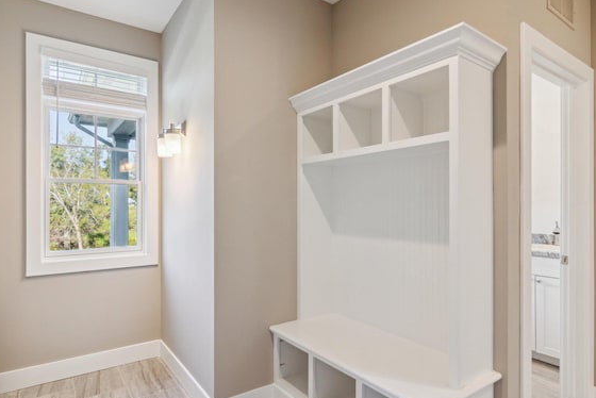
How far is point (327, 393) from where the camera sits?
6.85ft

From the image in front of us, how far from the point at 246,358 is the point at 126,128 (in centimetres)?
218

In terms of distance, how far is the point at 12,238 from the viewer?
2.53 meters

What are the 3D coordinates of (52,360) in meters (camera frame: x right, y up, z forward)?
(-1.85, -1.21, 2.64)

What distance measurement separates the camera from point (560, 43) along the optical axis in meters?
2.01

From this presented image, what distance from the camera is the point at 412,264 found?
205 centimetres

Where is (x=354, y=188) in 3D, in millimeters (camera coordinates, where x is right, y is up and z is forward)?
(384, 67, 2411)

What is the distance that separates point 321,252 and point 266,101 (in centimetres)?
110

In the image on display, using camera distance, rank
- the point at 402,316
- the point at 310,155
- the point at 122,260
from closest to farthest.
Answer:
1. the point at 402,316
2. the point at 310,155
3. the point at 122,260

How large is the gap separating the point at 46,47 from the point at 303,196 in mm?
2236

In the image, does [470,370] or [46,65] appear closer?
[470,370]

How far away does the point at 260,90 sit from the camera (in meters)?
2.33

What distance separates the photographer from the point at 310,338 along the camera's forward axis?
6.91 ft

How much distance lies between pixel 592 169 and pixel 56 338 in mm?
3919

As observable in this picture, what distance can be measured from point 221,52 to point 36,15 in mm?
1606

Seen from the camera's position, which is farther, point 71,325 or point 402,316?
point 71,325

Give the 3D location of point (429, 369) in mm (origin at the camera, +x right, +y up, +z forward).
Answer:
(637, -830, 1715)

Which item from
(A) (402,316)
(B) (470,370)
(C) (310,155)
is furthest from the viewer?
(C) (310,155)

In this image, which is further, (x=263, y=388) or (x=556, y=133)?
(x=556, y=133)

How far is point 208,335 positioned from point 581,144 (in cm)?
263

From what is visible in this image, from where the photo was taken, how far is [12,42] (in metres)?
2.56

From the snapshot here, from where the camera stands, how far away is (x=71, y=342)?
107 inches

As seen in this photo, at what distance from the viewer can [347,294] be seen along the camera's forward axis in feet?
8.01
